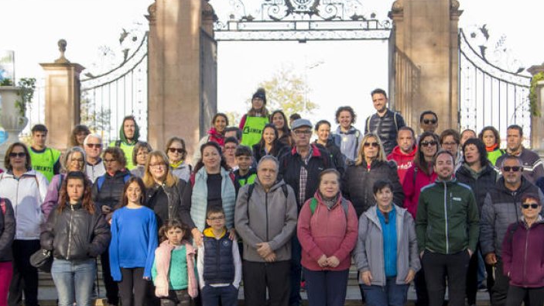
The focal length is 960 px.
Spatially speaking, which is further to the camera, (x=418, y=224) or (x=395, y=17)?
(x=395, y=17)

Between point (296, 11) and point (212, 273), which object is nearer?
point (212, 273)

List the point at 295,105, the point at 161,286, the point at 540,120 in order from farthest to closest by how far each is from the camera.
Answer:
the point at 295,105
the point at 540,120
the point at 161,286

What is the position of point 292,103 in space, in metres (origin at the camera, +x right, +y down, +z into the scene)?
(1.12, -2.66, 51.46)

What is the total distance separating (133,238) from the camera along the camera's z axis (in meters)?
8.66

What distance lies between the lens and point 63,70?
1598cm

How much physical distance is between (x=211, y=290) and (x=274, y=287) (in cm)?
58

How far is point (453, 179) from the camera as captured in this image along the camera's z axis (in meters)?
8.68

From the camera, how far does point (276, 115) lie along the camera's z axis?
35.4ft

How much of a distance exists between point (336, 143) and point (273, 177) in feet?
6.18

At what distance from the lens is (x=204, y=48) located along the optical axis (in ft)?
52.7

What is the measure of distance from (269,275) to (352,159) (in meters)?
2.36

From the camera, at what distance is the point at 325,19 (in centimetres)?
1650

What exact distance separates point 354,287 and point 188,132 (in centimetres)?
563

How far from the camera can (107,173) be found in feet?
31.1

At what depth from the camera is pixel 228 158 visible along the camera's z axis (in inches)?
377

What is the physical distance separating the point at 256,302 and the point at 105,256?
1.61 meters

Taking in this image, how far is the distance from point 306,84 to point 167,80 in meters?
35.6

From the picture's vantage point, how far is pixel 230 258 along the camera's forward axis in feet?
28.3

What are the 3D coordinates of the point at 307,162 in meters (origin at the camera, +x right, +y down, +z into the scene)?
(0.35, 0.09, 9.52)

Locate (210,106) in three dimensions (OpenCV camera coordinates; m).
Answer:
(-1.07, -0.80, 16.50)

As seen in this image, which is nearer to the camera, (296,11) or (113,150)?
(113,150)

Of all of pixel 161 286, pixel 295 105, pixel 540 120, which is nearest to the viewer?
pixel 161 286
